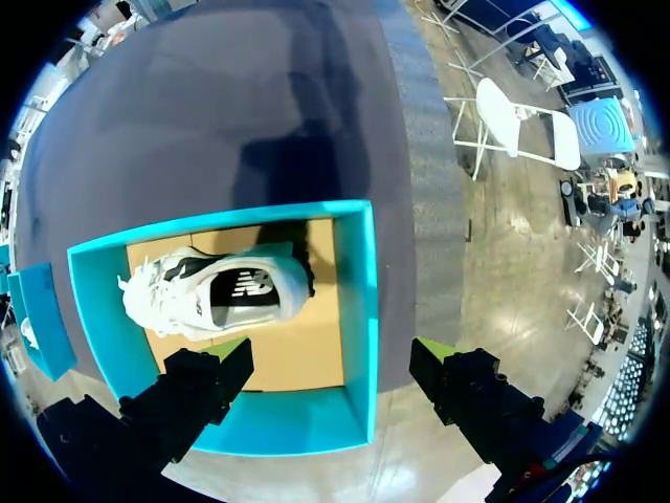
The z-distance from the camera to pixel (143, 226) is 14 cm.
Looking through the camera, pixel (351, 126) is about 29 cm away.
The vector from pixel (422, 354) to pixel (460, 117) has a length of 151 cm.
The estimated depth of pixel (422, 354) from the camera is 9 cm.
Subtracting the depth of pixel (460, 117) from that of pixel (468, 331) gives 32 cm.
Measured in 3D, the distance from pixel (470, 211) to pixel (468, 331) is 86 cm.
